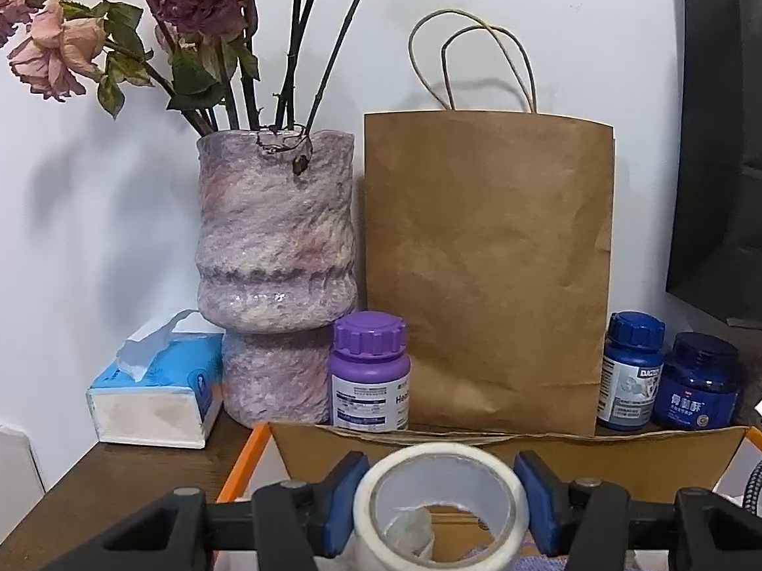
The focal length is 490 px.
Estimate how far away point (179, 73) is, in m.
0.28
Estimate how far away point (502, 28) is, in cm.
36.6
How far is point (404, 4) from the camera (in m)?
0.36
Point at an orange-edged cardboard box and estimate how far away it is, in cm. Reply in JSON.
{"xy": [250, 448], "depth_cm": 23.6}
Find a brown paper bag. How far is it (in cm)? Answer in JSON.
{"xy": [486, 271], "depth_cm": 37.0}
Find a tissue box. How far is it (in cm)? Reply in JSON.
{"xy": [152, 389], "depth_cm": 32.3}
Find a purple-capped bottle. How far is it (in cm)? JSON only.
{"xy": [370, 379], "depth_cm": 34.4}
